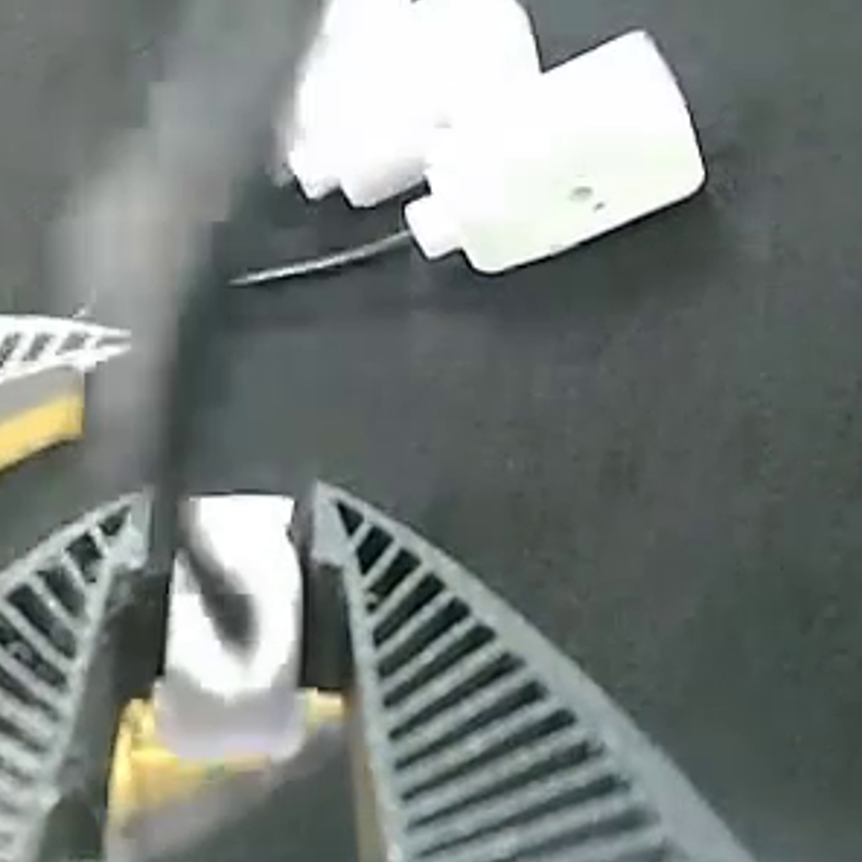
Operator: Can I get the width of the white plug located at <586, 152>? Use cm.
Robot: 3.1 centimeters
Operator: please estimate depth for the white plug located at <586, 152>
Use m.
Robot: 0.228 meters
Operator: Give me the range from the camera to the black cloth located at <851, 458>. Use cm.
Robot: 21.5 centimeters
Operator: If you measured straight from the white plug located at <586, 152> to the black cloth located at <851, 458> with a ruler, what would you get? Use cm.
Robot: 6.6 centimeters
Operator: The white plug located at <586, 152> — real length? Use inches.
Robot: 2.2 inches
